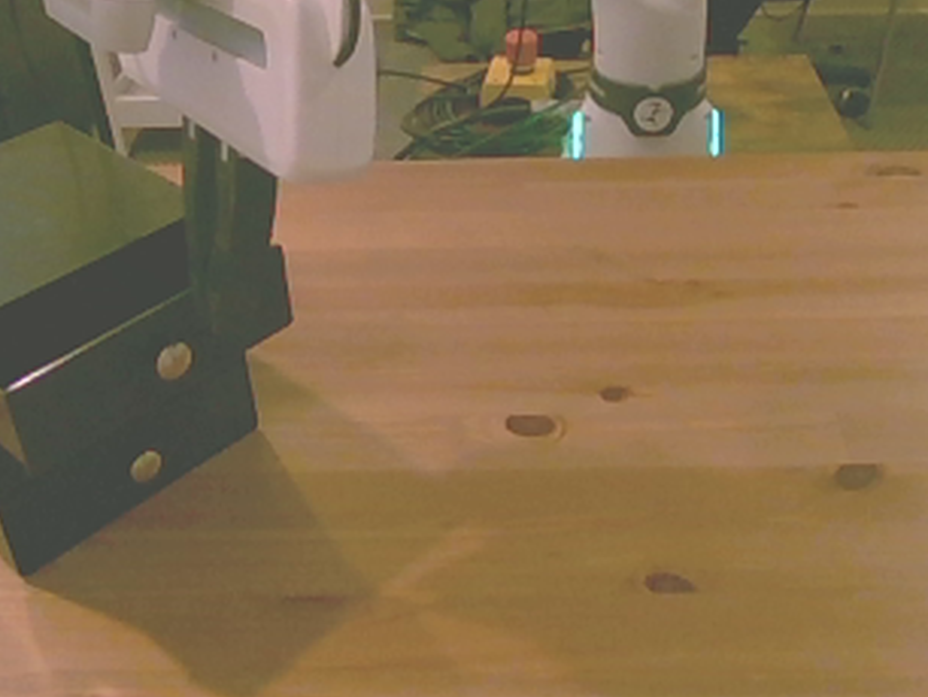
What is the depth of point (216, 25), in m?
0.48
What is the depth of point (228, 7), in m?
0.47
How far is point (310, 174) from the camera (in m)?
0.44
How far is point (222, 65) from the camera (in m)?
0.48
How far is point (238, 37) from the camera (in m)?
0.47
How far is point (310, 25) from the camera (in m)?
0.43
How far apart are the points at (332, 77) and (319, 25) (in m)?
0.02
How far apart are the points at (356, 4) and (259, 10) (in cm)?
4.4
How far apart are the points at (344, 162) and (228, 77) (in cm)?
6.8
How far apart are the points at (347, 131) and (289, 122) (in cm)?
2.2
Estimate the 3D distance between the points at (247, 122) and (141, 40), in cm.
12.1
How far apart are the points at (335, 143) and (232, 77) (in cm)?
6.3
